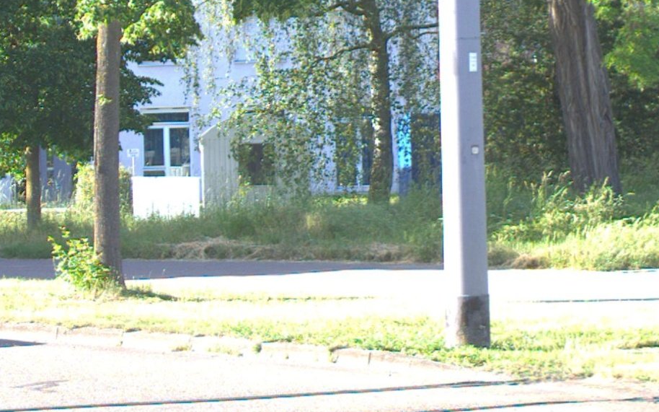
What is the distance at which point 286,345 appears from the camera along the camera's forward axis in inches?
773

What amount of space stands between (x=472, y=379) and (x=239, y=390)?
1.69 m

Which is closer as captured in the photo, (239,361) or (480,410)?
(480,410)

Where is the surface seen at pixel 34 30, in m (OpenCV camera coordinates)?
(-4.74, -2.80, 39.59)

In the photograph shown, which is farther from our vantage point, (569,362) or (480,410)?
(569,362)

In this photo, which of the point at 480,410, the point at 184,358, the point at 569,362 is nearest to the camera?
the point at 480,410

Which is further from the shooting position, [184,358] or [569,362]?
[184,358]

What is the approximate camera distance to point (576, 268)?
29090mm

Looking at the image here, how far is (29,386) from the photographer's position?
16819 mm

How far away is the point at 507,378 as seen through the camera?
56.3 ft

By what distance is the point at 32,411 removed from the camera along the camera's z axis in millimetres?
15082

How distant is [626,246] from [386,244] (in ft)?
12.3

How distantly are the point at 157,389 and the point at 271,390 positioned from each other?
0.78m

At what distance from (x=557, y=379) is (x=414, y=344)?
2039mm

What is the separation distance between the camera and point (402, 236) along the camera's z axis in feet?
106

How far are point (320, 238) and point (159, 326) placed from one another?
38.6 ft

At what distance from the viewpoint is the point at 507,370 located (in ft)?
57.5

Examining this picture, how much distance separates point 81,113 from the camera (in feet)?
127

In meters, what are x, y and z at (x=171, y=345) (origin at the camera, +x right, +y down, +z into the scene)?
(-1.32, 1.17, 20.71)

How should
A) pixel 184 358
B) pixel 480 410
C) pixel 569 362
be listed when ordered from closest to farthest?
pixel 480 410 → pixel 569 362 → pixel 184 358

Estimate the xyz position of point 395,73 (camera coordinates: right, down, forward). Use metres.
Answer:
(1.13, -2.28, 42.85)

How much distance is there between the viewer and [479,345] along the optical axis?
734 inches

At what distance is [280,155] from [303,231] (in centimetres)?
1469
